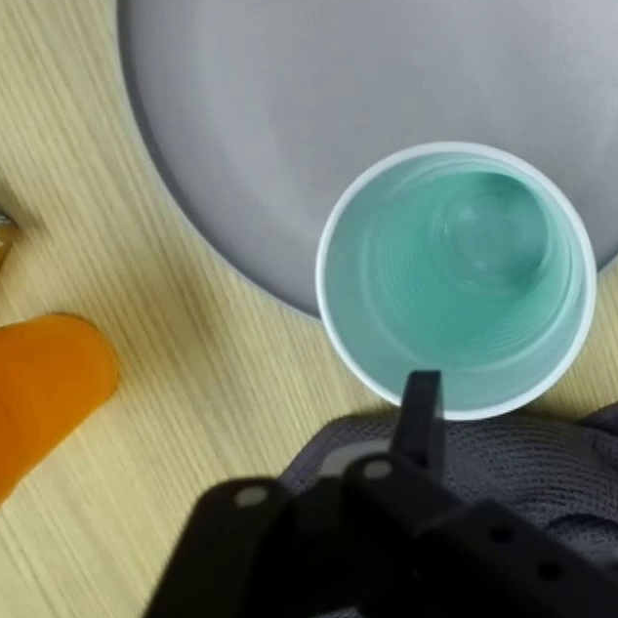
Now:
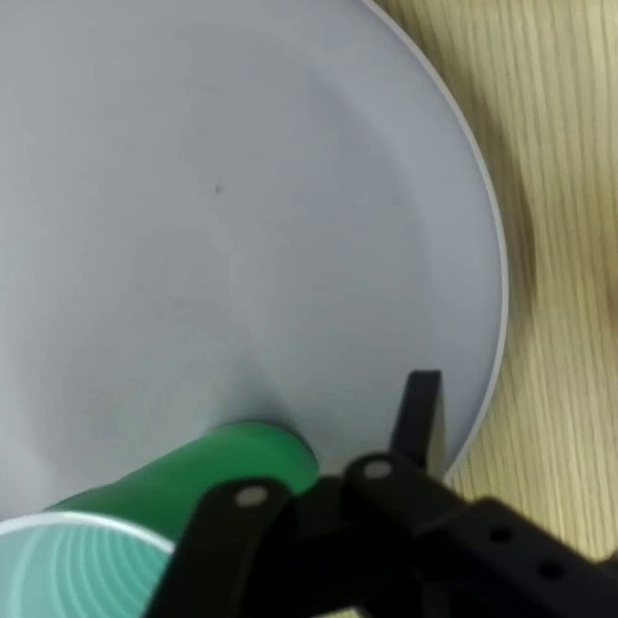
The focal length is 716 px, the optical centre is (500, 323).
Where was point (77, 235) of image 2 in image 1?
[346, 43]
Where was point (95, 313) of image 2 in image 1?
[365, 112]
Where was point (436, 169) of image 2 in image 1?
out of view
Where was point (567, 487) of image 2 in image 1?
out of view
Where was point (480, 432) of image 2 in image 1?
out of view
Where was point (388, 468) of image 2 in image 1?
on the gripper
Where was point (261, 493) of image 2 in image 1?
on the gripper
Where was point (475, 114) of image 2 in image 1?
out of view
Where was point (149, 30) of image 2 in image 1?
out of view
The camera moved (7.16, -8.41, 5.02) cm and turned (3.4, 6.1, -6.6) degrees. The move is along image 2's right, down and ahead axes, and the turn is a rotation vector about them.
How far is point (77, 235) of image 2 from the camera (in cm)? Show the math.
In image 1: (346, 43)
Lens distortion: small
Without the rotation = (346, 43) rotated by (-3.4, -6.1, 6.6) degrees = (300, 64)
Disparity in x = 300 - 77 = 223 px
Pixels from centre = 300 - 500 = -200 px
Depth = (focal length · move right - pixels from centre · move ahead) / disparity = (716 · 7.16 - (-200) · 5.02) / 223 = (5126.56 - (-1004)) / 223 = 6130.56 / 223 = 27.5 cm
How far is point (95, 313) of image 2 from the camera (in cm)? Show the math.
In image 1: (365, 112)
Lens distortion: small
Without the rotation = (365, 112) rotated by (-3.4, -6.1, 6.6) degrees = (310, 134)
Disparity in x = 310 - 95 = 215 px
Pixels from centre = 310 - 500 = -190 px
Depth = (focal length · move right - pixels from centre · move ahead) / disparity = (716 · 7.16 - (-190) · 5.02) / 215 = (5126.56 - (-953.8)) / 215 = 6080.36 / 215 = 28.3 cm
